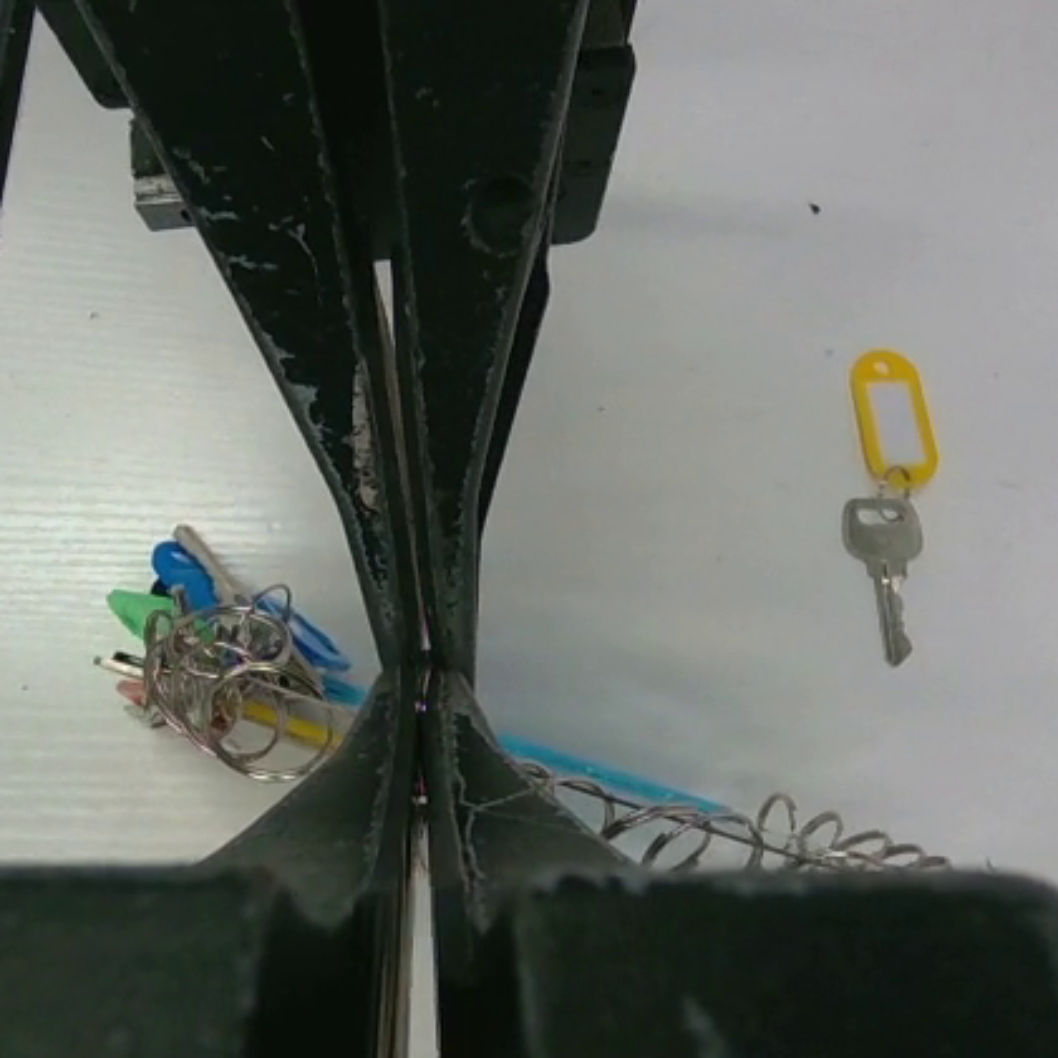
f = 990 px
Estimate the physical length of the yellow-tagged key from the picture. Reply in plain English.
In the real world, the longest dimension of the yellow-tagged key is about 48 millimetres.
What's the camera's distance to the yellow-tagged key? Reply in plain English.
From the viewpoint of this photo, the yellow-tagged key is 318 millimetres away.
